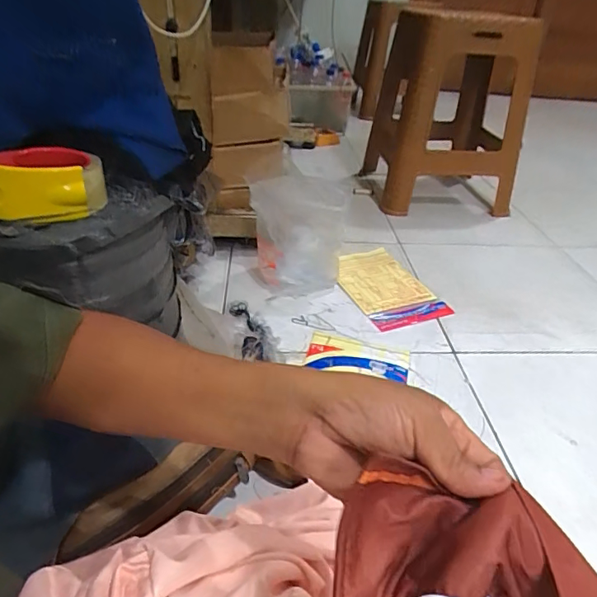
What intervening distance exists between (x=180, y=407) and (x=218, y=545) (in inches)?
4.16

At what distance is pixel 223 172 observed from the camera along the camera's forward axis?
0.954m

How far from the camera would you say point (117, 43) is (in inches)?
22.21

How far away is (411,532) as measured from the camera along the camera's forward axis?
246mm

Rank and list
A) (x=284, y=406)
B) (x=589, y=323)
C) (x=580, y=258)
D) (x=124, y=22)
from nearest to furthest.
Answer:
(x=284, y=406)
(x=124, y=22)
(x=589, y=323)
(x=580, y=258)

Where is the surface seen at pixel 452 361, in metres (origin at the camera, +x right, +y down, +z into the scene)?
(0.254, 0.104, 0.774)

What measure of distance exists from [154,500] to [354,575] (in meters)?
0.303

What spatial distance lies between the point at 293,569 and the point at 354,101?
5.003ft

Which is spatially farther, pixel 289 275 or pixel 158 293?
pixel 289 275

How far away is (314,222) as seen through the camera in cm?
85.6

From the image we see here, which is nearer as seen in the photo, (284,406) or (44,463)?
(284,406)

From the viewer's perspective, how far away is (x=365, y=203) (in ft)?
4.160

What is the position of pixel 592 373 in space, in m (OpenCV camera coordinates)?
(0.443, 0.114, 0.707)

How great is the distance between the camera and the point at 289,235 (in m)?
0.865

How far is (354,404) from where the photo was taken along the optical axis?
0.830 feet

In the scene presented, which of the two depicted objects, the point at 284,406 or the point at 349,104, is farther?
the point at 349,104

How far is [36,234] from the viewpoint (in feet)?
1.515

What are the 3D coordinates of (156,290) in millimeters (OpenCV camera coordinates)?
(-169, -9, 556)

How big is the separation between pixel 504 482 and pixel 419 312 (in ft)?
2.133

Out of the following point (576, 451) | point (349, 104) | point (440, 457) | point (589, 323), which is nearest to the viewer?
point (440, 457)

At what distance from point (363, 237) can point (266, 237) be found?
0.317 metres

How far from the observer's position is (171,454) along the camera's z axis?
46.2cm

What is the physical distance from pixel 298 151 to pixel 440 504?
147.2 cm
